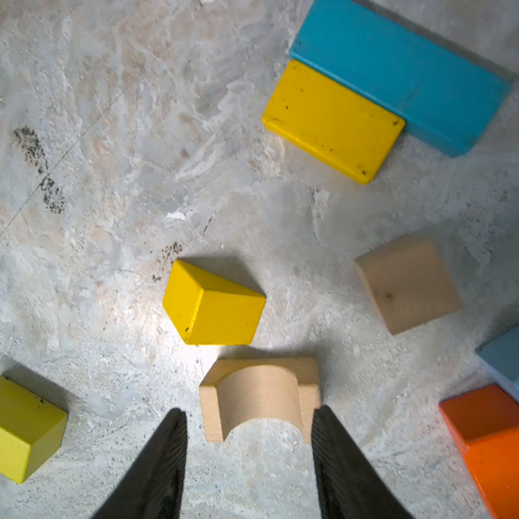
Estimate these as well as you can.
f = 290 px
**To drag the blue bar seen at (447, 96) away from the centre of the photo, which way should it be pulled, right or left?
A. left
B. right**
B

**If the gripper's shell got scuffed by the blue bar, which side, left or right in the camera's view, would the scuff most likely be on?
A. right
B. left**
A

